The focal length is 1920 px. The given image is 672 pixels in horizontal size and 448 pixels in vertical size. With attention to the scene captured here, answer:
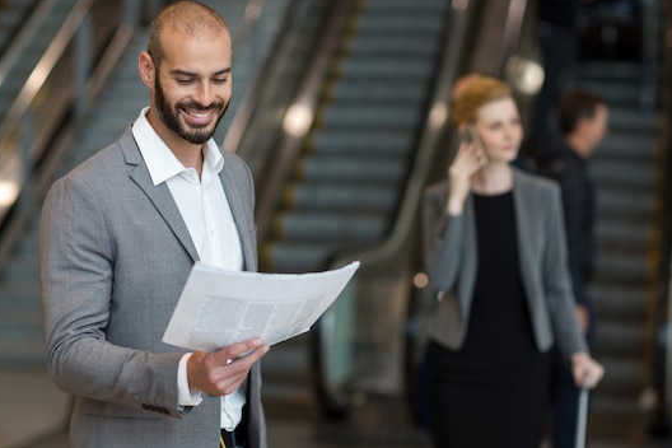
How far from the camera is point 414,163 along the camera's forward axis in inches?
533

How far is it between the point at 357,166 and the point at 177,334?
1328 cm

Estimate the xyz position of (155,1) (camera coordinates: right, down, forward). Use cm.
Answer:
(-189, -233, 2016)

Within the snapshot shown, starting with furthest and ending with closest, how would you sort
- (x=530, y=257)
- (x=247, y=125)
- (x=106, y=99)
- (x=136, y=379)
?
1. (x=106, y=99)
2. (x=247, y=125)
3. (x=530, y=257)
4. (x=136, y=379)

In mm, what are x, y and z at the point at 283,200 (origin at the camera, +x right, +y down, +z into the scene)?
(-436, -194, 15889)

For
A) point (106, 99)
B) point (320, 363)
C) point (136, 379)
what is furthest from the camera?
point (106, 99)

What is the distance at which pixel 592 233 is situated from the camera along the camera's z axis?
8890 mm

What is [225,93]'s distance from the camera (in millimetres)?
3339

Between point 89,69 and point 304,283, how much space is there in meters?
15.3

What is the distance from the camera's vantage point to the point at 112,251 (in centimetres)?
327

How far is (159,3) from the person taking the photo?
2011cm

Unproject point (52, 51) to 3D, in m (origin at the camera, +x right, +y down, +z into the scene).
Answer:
(-2.48, -1.51, 16.83)

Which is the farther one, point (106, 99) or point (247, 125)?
point (106, 99)

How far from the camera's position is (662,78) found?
58.6 ft

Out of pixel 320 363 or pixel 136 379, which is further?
pixel 320 363

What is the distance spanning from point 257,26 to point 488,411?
1163cm

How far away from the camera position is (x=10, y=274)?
1576 cm

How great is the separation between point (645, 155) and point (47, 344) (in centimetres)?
1316

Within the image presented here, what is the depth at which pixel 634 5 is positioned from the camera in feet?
61.8

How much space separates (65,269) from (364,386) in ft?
26.1

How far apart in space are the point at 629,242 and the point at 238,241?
427 inches

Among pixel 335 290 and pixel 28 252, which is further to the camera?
pixel 28 252

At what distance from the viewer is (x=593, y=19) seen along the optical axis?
19.1m
